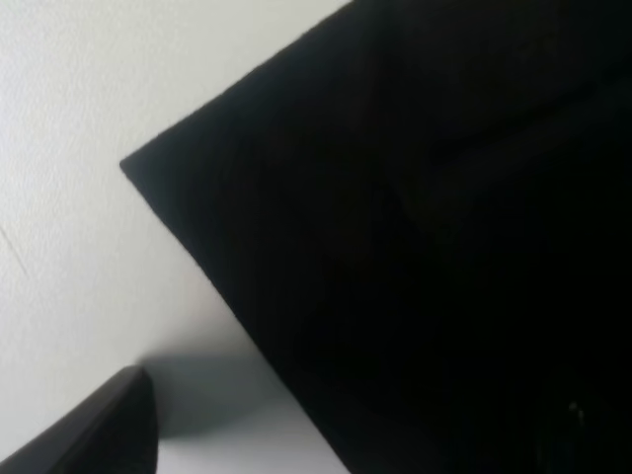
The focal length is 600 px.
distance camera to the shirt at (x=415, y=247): 4 inches.
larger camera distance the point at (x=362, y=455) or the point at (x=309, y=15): The point at (x=362, y=455).
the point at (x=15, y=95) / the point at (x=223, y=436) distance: 3 inches.
